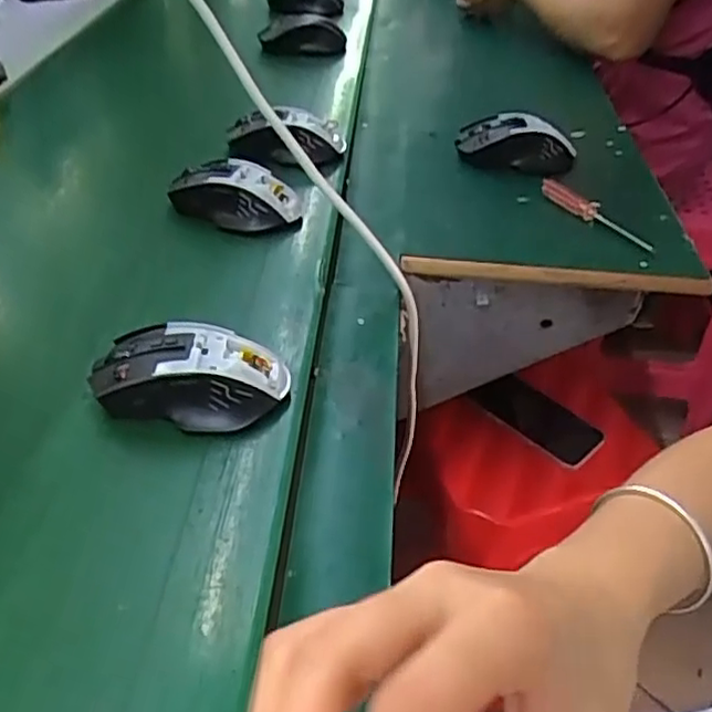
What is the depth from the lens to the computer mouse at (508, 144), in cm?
68.2
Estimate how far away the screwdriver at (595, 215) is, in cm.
61.9
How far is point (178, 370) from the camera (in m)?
0.41
